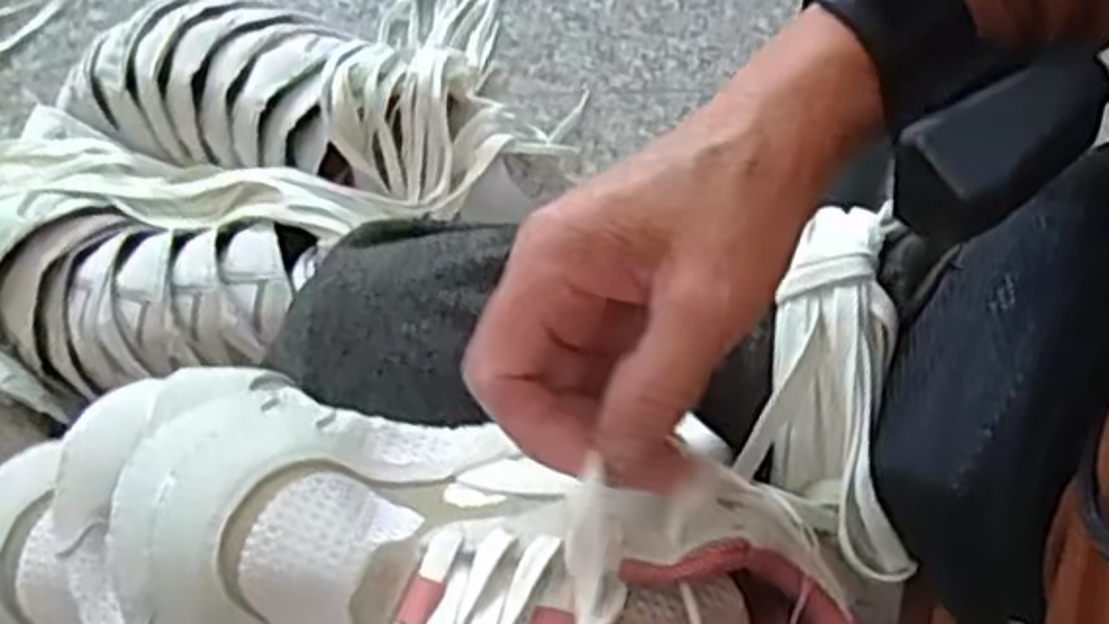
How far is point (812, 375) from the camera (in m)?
0.44
